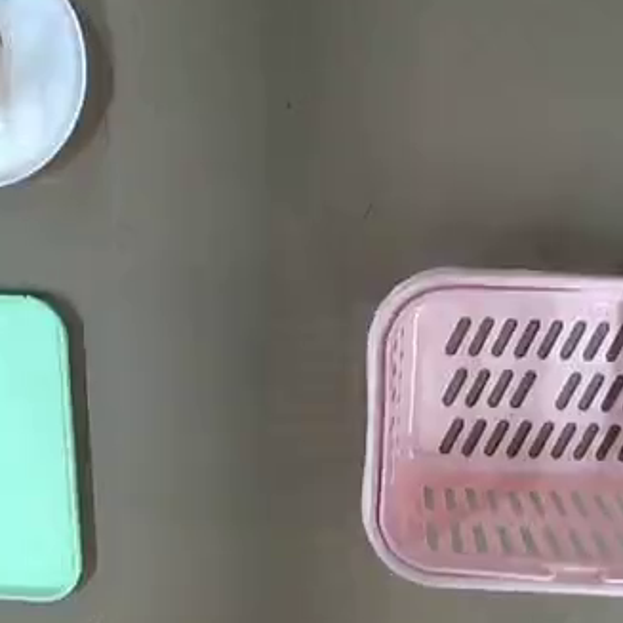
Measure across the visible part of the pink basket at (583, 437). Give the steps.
Actual size: about 19.5 cm
Opposite edges: (590, 594), (605, 280)
Size in the image = sqrt((605 - 590)^2 + (594 - 280)^2) = 314 px
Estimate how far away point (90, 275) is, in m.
0.595
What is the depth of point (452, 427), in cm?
59.9
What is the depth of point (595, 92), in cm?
54.7
